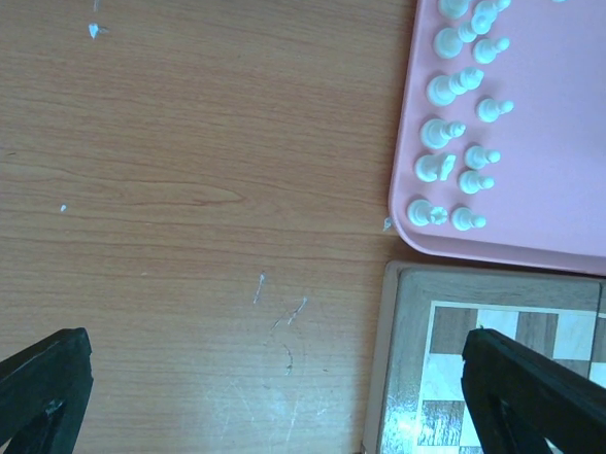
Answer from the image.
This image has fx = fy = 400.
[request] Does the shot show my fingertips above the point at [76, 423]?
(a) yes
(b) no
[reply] a
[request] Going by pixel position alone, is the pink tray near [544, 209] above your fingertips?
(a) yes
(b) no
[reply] a
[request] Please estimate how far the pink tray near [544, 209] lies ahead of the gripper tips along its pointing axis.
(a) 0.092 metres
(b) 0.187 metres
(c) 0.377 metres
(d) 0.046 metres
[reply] b
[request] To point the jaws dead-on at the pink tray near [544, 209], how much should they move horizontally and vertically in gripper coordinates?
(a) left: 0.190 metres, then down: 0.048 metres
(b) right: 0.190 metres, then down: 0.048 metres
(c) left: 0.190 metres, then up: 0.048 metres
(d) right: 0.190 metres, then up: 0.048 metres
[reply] b
